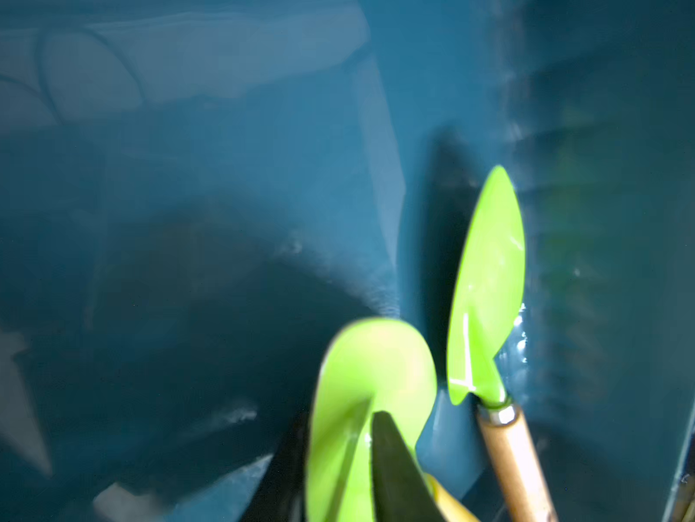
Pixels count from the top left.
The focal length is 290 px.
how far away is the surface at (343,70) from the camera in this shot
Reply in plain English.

I'd say 0.081m.

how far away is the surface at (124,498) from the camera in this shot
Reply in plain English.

I'd say 0.071m.

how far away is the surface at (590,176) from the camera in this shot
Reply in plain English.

I'd say 0.119m.

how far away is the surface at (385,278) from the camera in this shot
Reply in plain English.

I'd say 0.105m.

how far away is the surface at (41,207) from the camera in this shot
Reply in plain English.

I'd say 0.054m.

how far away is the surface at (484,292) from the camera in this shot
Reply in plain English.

I'd say 0.129m.

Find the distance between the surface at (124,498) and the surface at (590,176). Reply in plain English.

Roughly 0.182m in a straight line.

